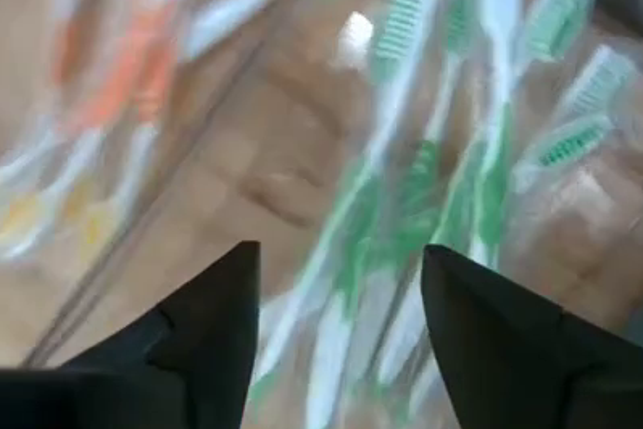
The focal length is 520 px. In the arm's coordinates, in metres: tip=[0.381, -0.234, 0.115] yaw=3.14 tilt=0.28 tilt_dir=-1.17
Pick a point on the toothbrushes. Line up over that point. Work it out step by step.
Toothbrushes: at (424, 173)
Where the gripper would land: (349, 190)
Gap right in the picture: about 0.031 m
Gap up in the picture: about 0.008 m
Picture right, in the arm's axes = (cos(yaw), sin(yaw)) = (cos(3.14), sin(3.14)) = (-1.000, 0.002)
Picture up, in the arm's axes = (-sin(yaw), cos(yaw)) = (-0.002, -1.000)
Move = gap right * picture right + gap up * picture up = 0.031 * (-1.000, 0.002) + 0.008 * (-0.002, -1.000) = (-0.031, -0.008) m
Target = tip + move = (0.381, -0.234) + (-0.031, -0.008) = (0.350, -0.242) m
Length of the move = sqrt((-0.031)^2 + (-0.008)^2) = 0.032 m
Lined up to begin with (within 0.02 m)? 0.032 >= 0.02, so no
